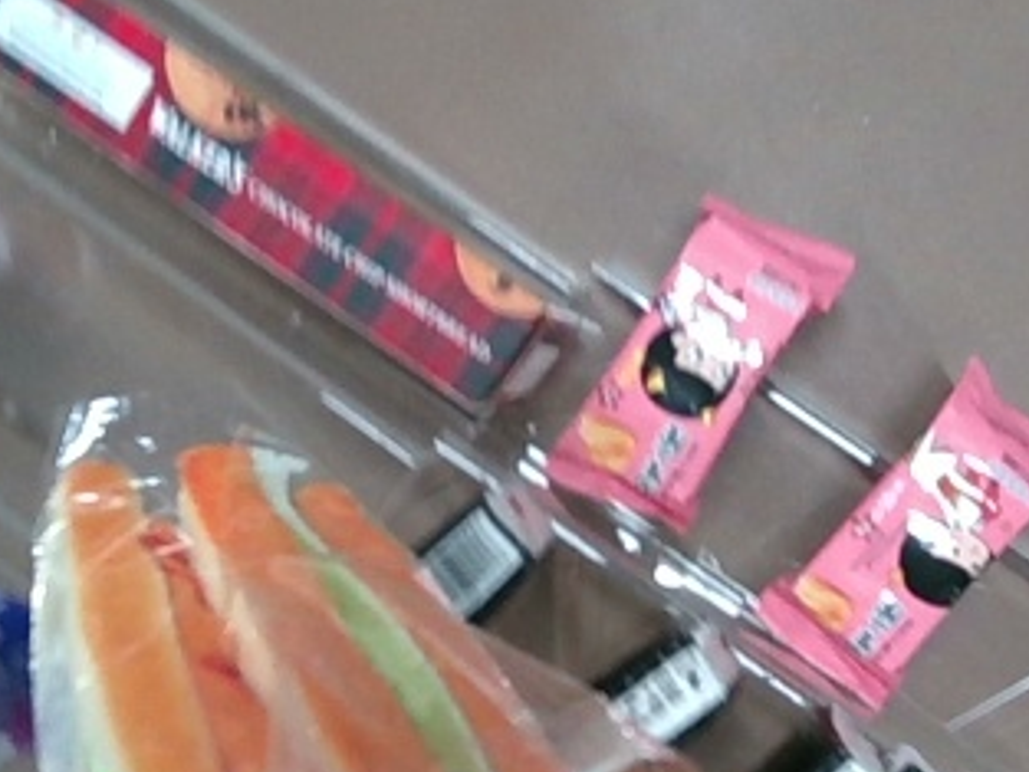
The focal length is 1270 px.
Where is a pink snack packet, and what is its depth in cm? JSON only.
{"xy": [856, 612], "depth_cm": 44.7}
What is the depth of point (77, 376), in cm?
50.8
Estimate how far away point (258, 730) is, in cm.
12.7
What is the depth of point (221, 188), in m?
0.402
